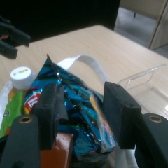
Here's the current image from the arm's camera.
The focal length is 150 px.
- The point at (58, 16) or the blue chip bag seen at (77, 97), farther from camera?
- The point at (58, 16)
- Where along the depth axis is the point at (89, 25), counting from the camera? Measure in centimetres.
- 159.0 centimetres
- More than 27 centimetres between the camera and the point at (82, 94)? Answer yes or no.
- No
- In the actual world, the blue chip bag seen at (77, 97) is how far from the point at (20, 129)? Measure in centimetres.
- 9.6 centimetres
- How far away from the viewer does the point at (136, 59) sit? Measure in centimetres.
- 54.4 centimetres
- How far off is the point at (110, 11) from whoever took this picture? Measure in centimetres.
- 141.4 centimetres
